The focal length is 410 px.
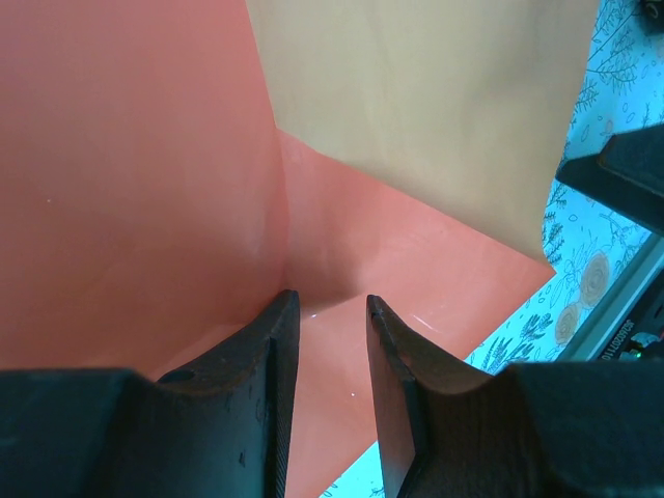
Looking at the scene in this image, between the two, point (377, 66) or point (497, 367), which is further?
point (497, 367)

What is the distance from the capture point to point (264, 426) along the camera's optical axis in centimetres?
7.2

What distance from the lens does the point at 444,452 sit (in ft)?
0.169

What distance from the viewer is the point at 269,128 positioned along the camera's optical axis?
135 millimetres

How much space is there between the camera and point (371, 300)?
5.30 inches

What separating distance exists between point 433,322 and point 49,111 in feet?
0.547

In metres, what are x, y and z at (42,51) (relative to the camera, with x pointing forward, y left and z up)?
(0.101, 0.072, 0.050)

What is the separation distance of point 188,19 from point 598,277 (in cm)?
29.9

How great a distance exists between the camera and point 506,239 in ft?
0.716

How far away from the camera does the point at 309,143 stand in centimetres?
14.4

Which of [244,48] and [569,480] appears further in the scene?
[244,48]

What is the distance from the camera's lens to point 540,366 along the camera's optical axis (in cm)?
3.4

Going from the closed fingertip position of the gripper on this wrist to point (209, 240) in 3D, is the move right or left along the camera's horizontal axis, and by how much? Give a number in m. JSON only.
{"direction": "left", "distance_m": 0.039}

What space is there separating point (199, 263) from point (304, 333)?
51mm

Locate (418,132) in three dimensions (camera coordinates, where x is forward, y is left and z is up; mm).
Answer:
(172, -38, 50)

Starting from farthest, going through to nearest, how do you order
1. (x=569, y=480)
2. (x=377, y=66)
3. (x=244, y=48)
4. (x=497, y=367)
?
(x=497, y=367)
(x=377, y=66)
(x=244, y=48)
(x=569, y=480)

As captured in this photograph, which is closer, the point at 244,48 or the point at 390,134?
the point at 244,48

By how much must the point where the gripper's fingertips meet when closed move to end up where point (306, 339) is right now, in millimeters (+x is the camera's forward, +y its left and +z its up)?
(9, 10, -16)

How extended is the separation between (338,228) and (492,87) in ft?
0.354

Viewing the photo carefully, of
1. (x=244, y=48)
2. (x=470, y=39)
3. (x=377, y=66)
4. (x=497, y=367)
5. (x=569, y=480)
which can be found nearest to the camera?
(x=569, y=480)

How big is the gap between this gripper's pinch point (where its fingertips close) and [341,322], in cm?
2.0

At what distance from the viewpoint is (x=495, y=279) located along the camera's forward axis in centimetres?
21.7

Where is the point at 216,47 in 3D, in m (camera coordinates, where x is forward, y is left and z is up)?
(0.123, 0.034, 0.062)

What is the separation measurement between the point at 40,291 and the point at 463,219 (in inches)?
6.63

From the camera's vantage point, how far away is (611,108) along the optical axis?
0.255 meters

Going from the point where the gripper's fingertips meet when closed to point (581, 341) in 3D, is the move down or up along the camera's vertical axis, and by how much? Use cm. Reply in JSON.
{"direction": "down", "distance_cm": 4.7}

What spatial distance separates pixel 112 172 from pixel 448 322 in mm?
159
